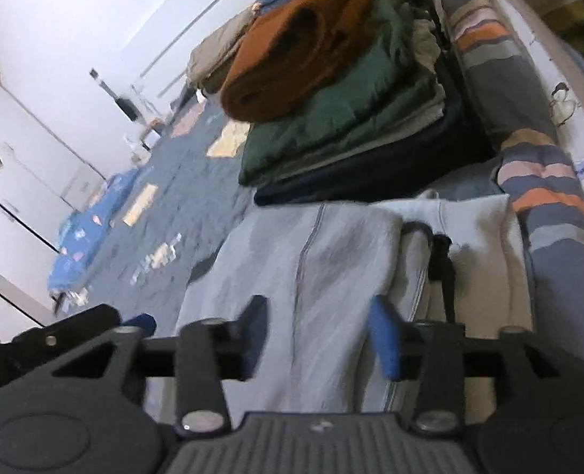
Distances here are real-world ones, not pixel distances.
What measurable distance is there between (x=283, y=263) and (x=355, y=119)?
0.188 m

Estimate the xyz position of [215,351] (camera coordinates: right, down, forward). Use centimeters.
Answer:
(-1.7, 2.5, 8.4)

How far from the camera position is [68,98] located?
7.674 feet

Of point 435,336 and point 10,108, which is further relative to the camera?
point 10,108

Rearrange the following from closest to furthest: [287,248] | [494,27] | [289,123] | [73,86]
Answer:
[287,248], [289,123], [494,27], [73,86]

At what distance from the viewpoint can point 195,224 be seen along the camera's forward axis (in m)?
0.775

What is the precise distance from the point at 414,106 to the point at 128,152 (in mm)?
2676

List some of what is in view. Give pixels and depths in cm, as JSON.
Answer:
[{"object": "striped cushion", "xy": [529, 151], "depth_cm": 34.4}]

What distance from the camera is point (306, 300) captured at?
0.748ft

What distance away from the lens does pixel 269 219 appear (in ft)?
0.932

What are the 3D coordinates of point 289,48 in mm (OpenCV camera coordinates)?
(-5, -197, 385)

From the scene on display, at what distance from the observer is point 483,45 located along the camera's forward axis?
1.626ft

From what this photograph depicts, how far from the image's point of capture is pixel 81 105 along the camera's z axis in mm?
2375

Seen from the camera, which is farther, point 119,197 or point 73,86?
point 73,86

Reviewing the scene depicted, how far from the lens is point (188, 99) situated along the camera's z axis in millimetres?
1905

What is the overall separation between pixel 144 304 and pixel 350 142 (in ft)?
1.767

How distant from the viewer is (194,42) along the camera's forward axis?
5.989 ft

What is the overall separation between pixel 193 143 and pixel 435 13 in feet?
2.882
